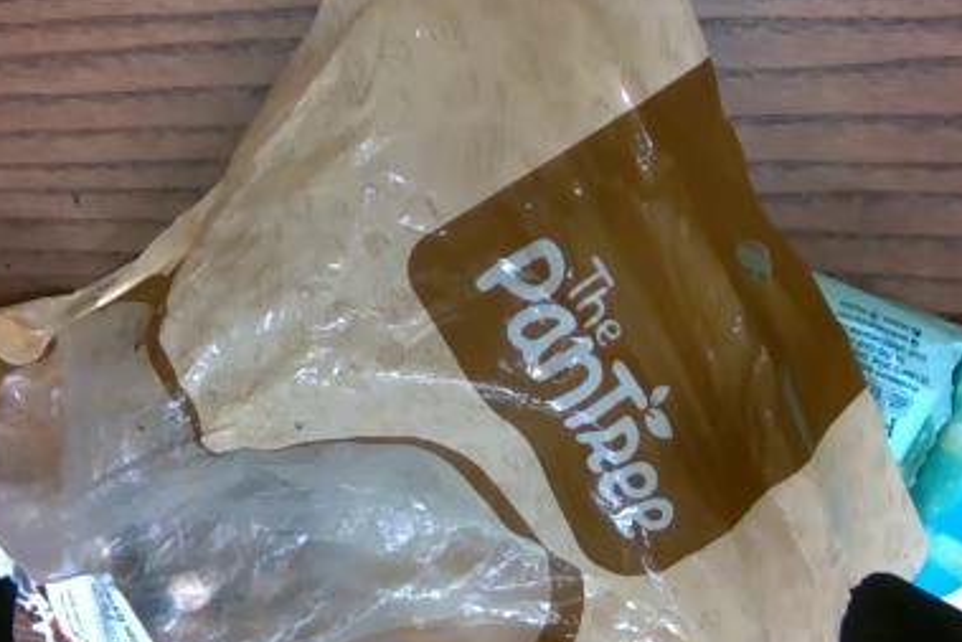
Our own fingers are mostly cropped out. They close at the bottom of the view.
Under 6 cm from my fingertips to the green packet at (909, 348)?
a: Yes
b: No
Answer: b: No
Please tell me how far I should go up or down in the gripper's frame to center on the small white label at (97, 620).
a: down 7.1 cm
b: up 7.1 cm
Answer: a: down 7.1 cm
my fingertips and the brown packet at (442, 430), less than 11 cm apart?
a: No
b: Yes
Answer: b: Yes
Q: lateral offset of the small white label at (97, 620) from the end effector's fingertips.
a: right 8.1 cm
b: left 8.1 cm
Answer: b: left 8.1 cm
